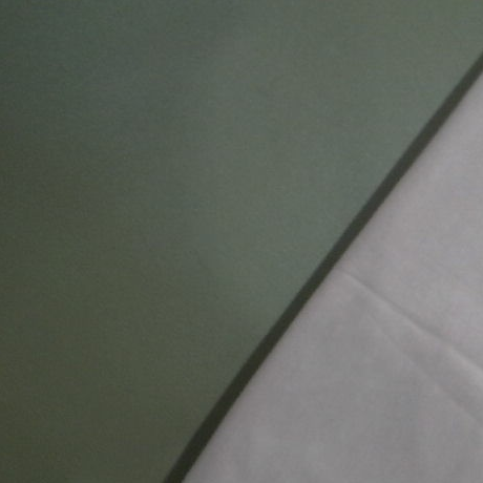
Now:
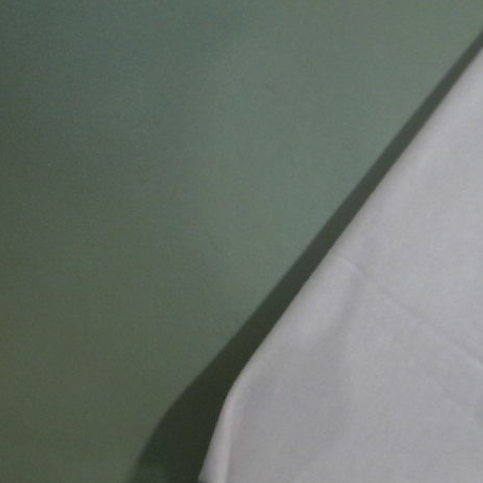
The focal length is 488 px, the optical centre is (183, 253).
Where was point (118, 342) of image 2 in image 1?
[99, 378]
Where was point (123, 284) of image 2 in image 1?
[106, 311]
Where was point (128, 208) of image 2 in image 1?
[113, 226]
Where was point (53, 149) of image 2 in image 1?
[28, 159]
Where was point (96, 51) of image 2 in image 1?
[78, 51]
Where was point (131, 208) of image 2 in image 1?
[116, 226]
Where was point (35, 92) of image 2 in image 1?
[9, 95]
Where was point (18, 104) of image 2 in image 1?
out of view
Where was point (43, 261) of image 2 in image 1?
[16, 286]
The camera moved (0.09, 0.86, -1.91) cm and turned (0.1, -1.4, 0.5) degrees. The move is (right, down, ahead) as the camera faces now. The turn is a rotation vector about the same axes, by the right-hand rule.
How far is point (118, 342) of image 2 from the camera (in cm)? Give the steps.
In image 1: (99, 378)
Lens distortion: small
Corrected for the turn = (99, 378) rotated by (-0.1, 1.4, -0.5) degrees = (112, 379)
Shift in y = 379 − 342 = 37 px
Pixels from centre = 379 − 253 = 126 px
Depth = (focal length × move down − pixels from centre × move ahead) / shift = (488 × 0.86 − 126 × (-1.91)) / 37 = (419.68 − (-240.66)) / 37 = 660.34 / 37 = 17.8 cm
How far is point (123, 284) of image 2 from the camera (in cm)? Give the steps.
In image 1: (106, 311)
Lens distortion: small
Corrected for the turn = (106, 311) rotated by (-0.1, 1.4, -0.5) degrees = (119, 312)
Shift in y = 312 − 284 = 28 px
Pixels from centre = 312 − 253 = 59 px
Depth = (focal length × move down − pixels from centre × move ahead) / shift = (488 × 0.86 − 59 × (-1.91)) / 28 = (419.68 − (-112.69)) / 28 = 532.37 / 28 = 19.0 cm
